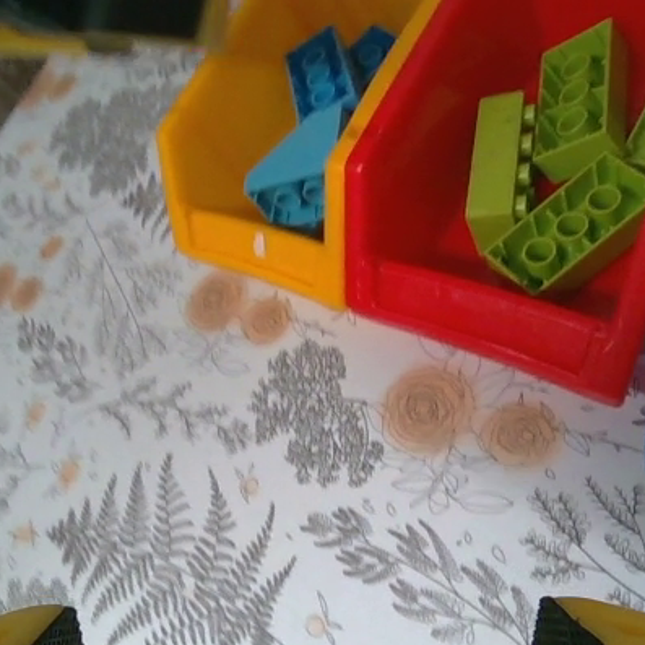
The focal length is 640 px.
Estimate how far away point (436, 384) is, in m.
0.282
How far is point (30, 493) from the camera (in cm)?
37.7
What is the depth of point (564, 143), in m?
0.271
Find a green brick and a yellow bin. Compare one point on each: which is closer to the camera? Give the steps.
Green brick: at (582, 93), depth ≈ 27.4 cm
Yellow bin: at (233, 114), depth ≈ 33.3 cm
Comparison: 27.4 < 33.3
Answer: green brick
